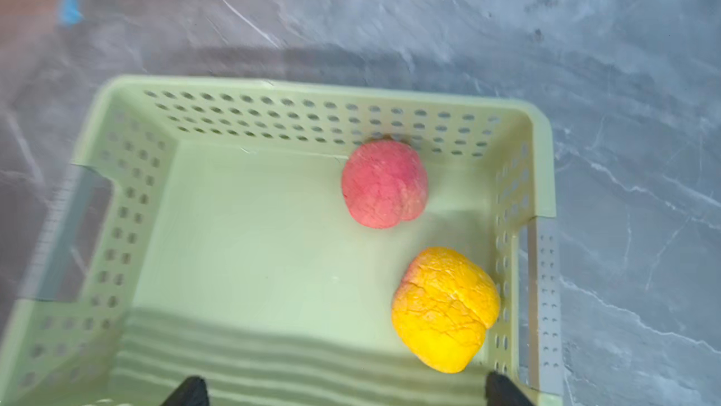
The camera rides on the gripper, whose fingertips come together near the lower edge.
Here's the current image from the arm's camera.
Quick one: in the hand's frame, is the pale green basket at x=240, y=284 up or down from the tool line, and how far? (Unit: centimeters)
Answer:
10.6 cm down
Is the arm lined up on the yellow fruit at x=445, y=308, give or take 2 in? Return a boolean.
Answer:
false
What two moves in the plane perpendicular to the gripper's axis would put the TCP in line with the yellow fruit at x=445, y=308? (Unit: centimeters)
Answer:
5.6 cm right and 7.0 cm down
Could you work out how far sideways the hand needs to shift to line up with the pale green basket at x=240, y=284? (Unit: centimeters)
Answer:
8.3 cm left
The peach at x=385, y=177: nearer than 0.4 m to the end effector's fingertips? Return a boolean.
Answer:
true
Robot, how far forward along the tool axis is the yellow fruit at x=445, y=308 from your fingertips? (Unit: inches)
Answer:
4.1 in
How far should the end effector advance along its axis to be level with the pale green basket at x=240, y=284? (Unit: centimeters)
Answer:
16.3 cm
